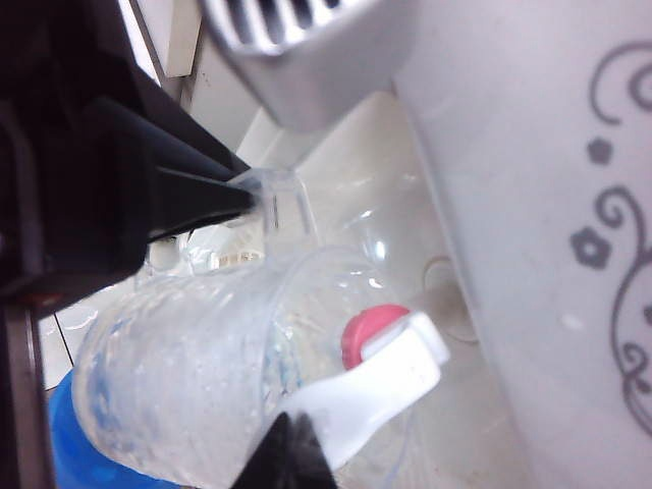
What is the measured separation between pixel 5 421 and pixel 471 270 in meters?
0.086

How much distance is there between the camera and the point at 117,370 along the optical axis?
14.6 cm

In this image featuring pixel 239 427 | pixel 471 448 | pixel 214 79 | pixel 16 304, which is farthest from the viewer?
pixel 214 79

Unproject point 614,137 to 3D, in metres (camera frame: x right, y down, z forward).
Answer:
(0.038, -0.014, 0.062)

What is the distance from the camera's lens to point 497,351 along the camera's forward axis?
0.305 ft

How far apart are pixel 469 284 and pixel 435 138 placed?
3.0cm

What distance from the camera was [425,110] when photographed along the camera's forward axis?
9.0cm

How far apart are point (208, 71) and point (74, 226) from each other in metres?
0.287

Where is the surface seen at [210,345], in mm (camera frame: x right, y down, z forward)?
(-32, 27, 124)

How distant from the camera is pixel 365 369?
10.0cm

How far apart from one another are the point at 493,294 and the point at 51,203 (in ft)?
0.261

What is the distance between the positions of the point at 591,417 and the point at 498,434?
89 millimetres

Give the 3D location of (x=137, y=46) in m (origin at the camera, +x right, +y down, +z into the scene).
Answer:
(-0.143, -0.144, 0.342)

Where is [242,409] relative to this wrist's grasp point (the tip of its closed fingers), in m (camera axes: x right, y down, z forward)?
(-0.013, 0.004, 0.019)

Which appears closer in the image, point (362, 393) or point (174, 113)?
point (362, 393)

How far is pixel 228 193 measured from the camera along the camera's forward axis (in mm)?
137

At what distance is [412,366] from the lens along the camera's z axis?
103mm

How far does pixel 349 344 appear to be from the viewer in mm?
122

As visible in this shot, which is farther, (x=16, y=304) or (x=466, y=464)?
(x=466, y=464)

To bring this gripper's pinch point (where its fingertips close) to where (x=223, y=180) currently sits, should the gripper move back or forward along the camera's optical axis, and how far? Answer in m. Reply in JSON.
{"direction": "forward", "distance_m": 0.041}

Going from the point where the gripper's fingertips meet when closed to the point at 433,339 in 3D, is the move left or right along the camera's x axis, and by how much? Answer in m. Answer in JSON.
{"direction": "right", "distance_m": 0.033}

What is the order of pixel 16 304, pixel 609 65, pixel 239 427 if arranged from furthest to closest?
pixel 239 427 → pixel 16 304 → pixel 609 65

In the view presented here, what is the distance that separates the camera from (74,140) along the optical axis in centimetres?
8.2

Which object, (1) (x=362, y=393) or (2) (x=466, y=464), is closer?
(1) (x=362, y=393)

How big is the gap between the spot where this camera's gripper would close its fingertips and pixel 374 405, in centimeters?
1.8

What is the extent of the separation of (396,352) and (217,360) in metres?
0.048

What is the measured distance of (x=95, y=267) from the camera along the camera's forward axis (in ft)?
0.256
